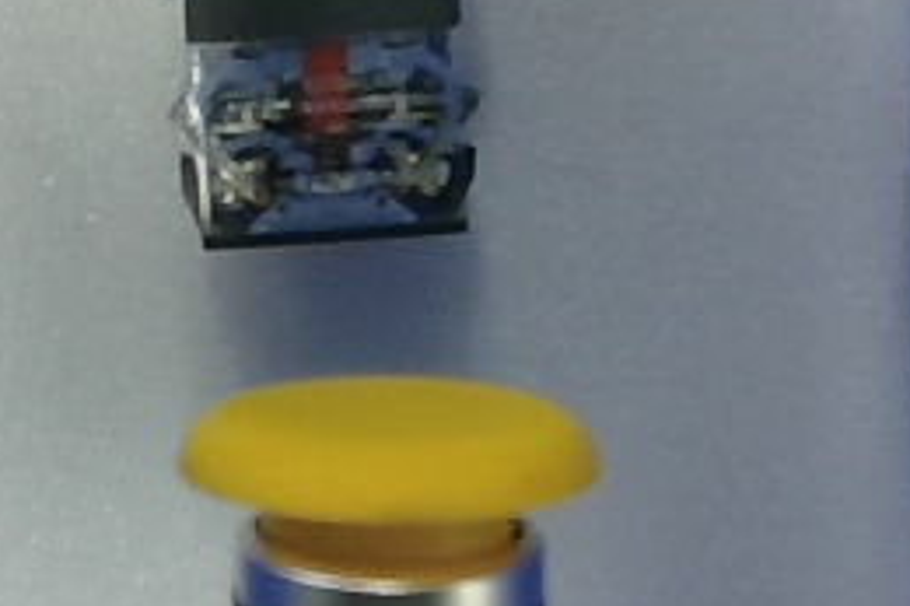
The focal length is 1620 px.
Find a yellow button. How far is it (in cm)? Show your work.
Location: (383, 446)
Endpoints: (183, 450), (593, 450)
Size in pixels = 593 - 183 = 410 px
Physical size: about 3.9 cm
Depth = focal length * physical size / size in pixels = 1620 * 3.9 / 410 = 15.4 cm
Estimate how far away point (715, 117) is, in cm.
22.3
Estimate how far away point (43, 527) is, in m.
0.226
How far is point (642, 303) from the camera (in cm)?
22.5
